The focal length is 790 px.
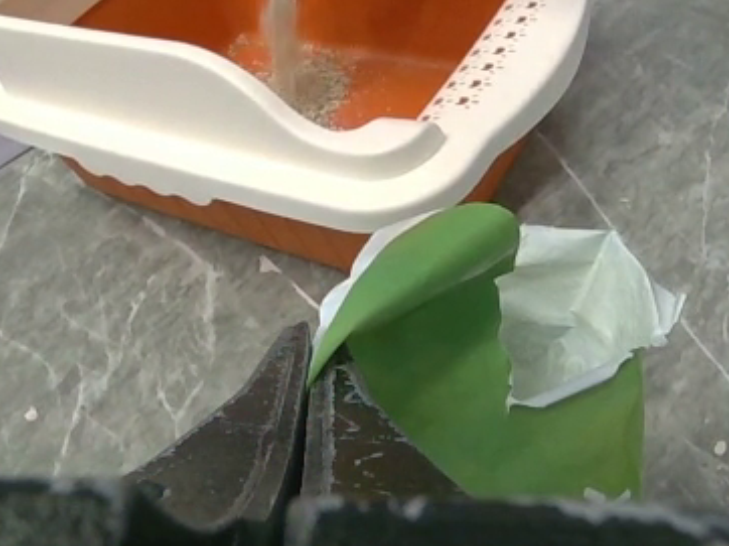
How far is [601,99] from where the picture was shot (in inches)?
22.48

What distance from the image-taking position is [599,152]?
0.537 m

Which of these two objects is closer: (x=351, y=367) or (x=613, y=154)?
(x=351, y=367)

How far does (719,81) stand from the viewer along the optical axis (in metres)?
0.556

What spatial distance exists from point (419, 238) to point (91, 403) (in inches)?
15.69

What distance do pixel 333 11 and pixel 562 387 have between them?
530 mm

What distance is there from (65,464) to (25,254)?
20.5cm

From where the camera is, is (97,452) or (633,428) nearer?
(633,428)

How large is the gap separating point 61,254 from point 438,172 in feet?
1.100

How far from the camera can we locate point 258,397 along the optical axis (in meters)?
0.107

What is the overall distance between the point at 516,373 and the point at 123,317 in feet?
1.293

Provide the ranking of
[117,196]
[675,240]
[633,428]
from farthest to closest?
1. [117,196]
2. [675,240]
3. [633,428]

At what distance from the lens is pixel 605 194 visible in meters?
0.509

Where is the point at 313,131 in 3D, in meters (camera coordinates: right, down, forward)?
(-0.026, -0.072, 0.404)

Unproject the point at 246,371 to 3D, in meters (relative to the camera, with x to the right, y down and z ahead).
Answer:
(-0.072, 0.060, 0.481)

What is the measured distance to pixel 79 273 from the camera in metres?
0.574

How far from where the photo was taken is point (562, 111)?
1.875 feet

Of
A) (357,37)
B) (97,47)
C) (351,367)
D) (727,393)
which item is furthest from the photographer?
(357,37)

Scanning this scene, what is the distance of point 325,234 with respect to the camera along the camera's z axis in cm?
46.3

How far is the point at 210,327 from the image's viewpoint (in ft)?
1.678

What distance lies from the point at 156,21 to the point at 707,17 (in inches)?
17.48

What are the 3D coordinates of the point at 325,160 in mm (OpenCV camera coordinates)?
(-20, -57, 401)
